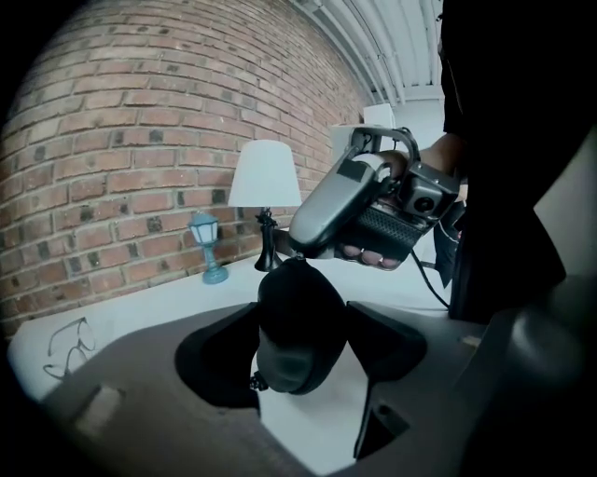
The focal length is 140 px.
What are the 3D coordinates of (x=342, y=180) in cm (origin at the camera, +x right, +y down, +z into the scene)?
(2.9, -3.7, 9.2)

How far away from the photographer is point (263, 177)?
0.308m

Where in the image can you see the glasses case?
(297, 313)

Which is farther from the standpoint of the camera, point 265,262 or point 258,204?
point 265,262

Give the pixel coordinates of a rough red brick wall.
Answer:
(112, 140)

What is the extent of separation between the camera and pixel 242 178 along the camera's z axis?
31.2 cm

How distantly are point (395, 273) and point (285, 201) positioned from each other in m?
0.384

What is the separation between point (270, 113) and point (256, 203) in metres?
0.438

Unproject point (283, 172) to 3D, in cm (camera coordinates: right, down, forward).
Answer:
(-4.3, -14.8, 33.0)

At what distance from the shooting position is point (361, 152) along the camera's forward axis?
127mm

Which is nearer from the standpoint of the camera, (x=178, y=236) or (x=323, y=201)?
(x=323, y=201)

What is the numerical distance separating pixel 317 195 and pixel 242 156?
1.066 ft

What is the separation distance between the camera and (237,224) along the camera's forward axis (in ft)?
1.495

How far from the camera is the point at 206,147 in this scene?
33.0 cm

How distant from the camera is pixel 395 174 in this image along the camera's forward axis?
0.113m

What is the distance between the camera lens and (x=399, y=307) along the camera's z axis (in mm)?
239

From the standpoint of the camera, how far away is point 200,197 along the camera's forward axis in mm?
350

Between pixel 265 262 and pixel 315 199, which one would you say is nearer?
pixel 315 199

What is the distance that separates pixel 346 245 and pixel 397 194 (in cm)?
7.7
